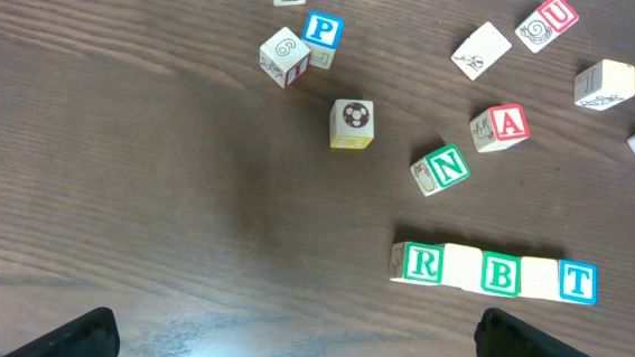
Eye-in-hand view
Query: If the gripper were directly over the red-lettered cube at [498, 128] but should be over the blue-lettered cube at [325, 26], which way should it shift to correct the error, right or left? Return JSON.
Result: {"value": "left"}
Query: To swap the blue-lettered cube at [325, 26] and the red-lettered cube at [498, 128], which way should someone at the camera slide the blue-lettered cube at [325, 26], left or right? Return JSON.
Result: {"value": "right"}
